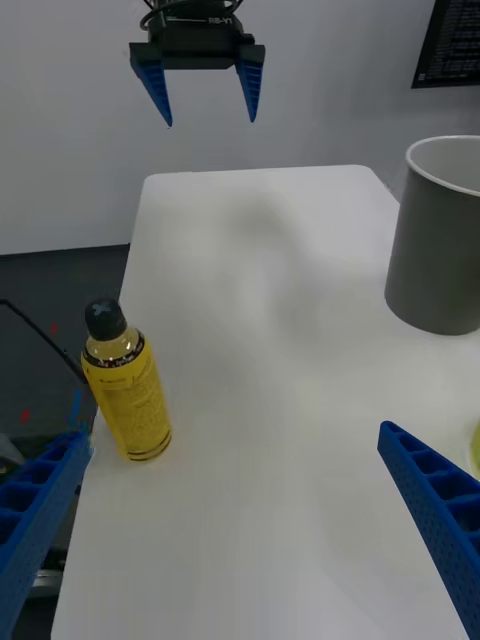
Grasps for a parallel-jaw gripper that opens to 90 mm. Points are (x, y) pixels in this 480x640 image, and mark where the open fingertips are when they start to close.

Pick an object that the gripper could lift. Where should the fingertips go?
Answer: [[63, 349], [155, 325]]

